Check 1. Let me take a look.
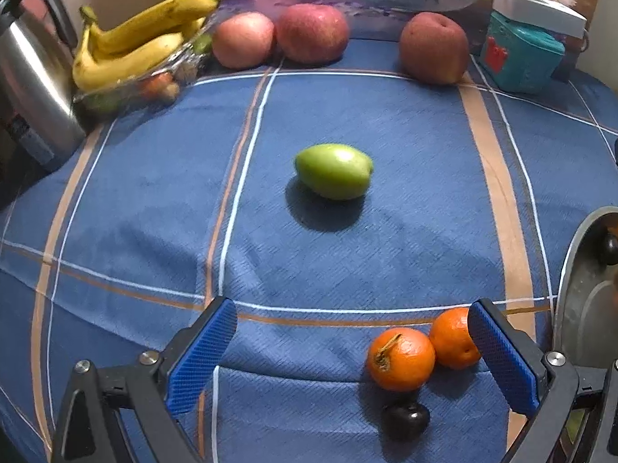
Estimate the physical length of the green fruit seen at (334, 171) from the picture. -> 0.051 metres.
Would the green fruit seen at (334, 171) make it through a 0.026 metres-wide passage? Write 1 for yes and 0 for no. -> 0
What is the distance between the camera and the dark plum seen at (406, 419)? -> 0.115 metres.
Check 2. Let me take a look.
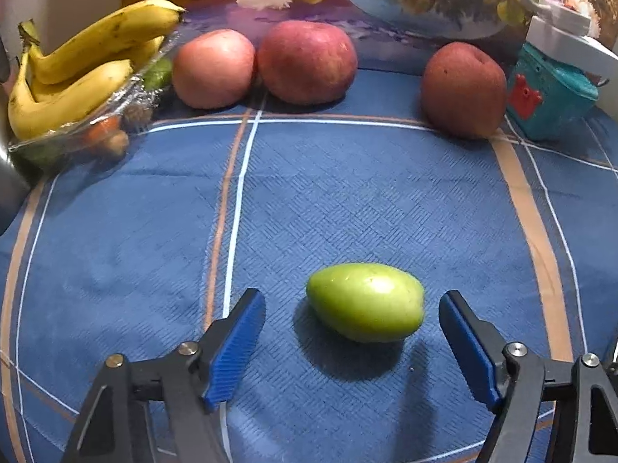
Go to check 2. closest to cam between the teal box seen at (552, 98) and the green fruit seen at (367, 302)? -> The green fruit.
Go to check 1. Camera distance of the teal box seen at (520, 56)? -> 0.219 metres.
